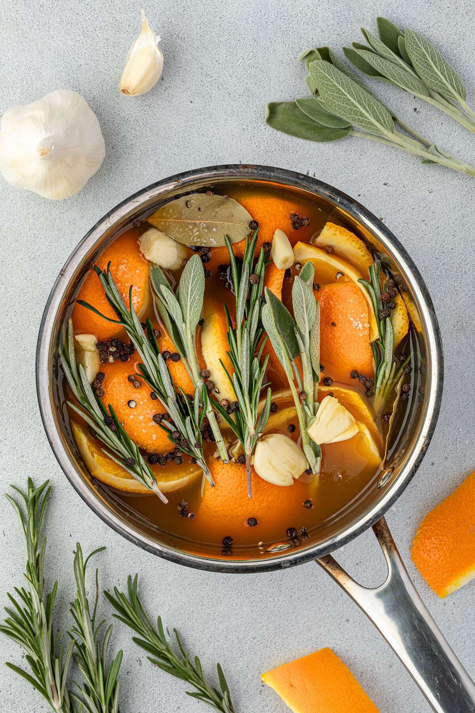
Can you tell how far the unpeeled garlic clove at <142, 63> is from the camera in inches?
about 16.7 in

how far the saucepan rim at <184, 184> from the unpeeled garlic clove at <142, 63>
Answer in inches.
about 3.2 in

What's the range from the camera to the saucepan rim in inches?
about 15.3 in

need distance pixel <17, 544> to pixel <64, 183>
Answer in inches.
about 7.8 in

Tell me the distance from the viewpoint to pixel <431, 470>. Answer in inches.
about 17.9 in

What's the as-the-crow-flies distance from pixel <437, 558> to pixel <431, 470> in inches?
about 1.9 in

